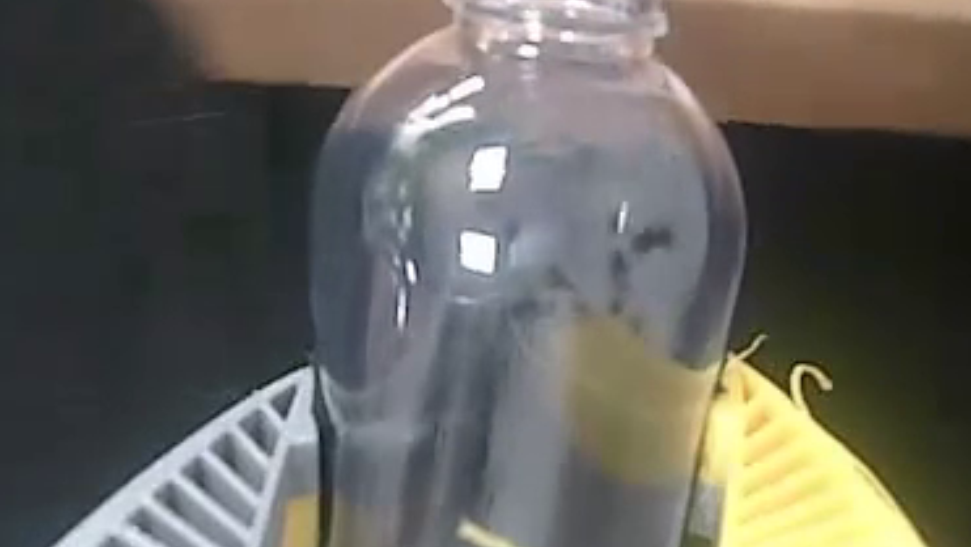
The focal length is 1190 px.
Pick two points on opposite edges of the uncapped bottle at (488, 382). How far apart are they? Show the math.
Physical span ≈ 4.0 cm
Opposite edges: (314, 368), (713, 402)
Span in the image = sqrt((713 - 314)^2 + (402 - 368)^2) = 400 px
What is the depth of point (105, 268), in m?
0.19
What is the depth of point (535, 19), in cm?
10.7
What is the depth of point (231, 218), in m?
0.19
